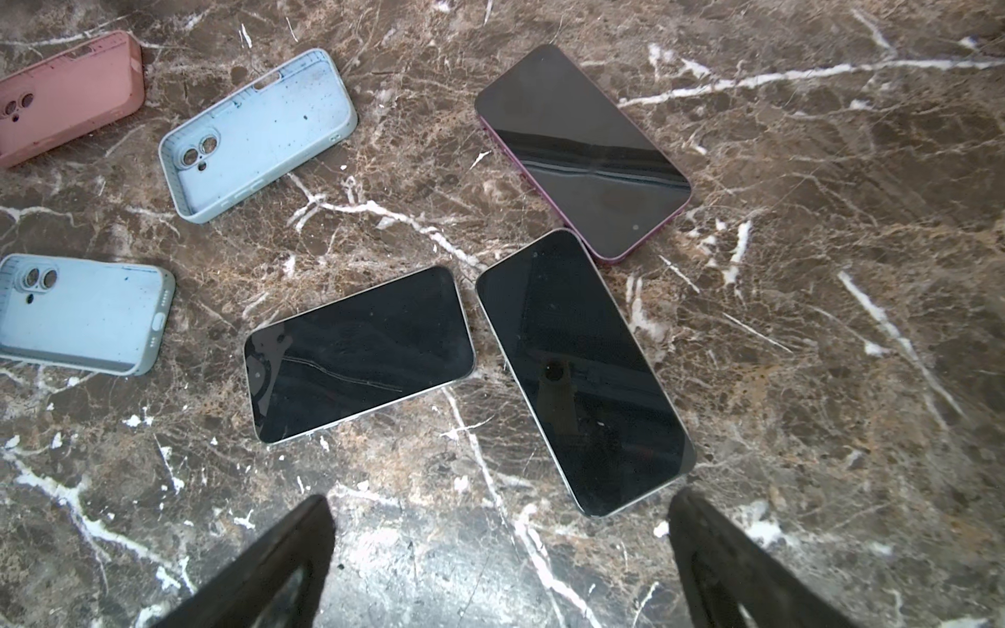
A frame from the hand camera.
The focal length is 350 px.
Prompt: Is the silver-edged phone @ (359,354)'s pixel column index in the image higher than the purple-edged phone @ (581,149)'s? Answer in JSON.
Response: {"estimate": "no"}

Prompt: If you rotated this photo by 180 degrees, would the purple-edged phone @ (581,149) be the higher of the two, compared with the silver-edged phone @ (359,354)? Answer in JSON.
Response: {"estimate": "no"}

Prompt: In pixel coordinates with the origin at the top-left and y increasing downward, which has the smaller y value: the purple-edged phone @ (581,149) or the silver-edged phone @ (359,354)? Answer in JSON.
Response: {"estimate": "the purple-edged phone"}

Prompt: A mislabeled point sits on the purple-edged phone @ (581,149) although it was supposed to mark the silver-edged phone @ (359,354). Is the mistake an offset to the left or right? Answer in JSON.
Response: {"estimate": "right"}

